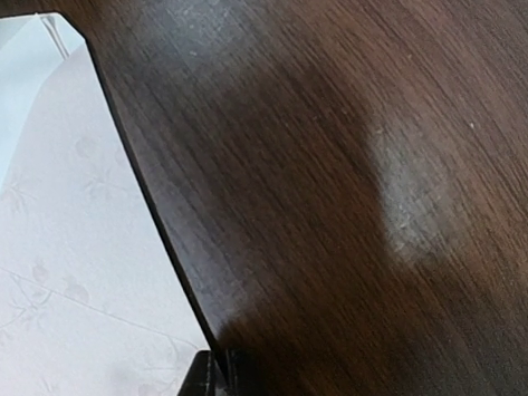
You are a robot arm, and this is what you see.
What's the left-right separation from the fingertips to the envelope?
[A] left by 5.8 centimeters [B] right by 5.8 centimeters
A
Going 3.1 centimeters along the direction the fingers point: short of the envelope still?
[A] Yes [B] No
B
